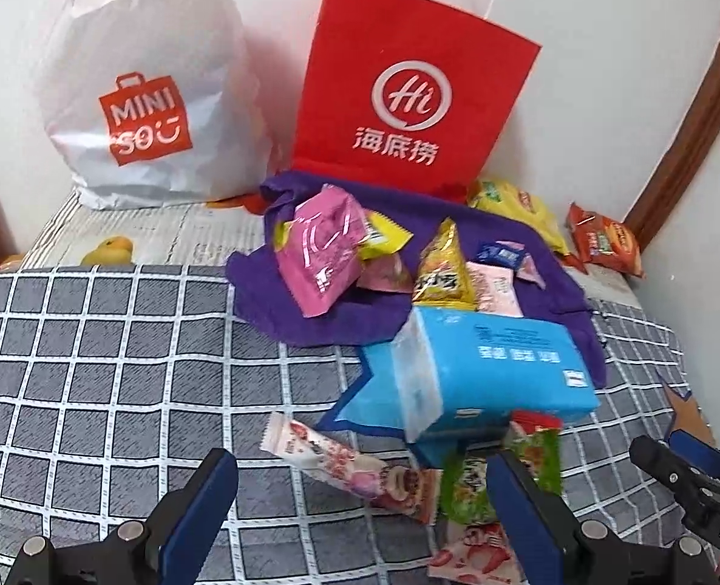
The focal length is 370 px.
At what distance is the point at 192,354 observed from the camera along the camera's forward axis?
24.9 cm

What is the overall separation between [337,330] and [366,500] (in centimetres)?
12.3

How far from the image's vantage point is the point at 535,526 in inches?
2.66

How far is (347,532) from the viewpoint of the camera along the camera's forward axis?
0.19 meters

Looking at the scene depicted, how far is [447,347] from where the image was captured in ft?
0.79

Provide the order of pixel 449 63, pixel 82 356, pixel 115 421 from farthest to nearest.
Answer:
pixel 449 63 → pixel 82 356 → pixel 115 421

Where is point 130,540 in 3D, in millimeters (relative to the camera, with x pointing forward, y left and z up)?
(57, 51, -51)

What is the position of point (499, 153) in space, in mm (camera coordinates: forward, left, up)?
(549, -223, 232)

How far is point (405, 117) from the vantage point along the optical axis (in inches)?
15.17

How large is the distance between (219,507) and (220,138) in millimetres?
348

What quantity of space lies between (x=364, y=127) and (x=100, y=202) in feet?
1.02

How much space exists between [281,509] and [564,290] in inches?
15.04

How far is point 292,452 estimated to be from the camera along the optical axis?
0.18 meters

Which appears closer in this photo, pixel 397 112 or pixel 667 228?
pixel 397 112

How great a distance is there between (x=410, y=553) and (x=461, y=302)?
9.21 inches

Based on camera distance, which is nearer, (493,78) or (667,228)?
(493,78)

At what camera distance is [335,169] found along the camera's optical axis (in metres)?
0.42

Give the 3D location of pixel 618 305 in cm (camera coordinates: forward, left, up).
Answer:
(47.0, -39.3, -0.4)

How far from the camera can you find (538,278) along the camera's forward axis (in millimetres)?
422

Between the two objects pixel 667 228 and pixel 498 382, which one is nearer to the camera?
pixel 498 382

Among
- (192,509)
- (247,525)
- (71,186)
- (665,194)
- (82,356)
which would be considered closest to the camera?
(192,509)

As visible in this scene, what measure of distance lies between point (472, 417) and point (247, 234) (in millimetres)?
278

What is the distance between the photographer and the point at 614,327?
0.43 metres
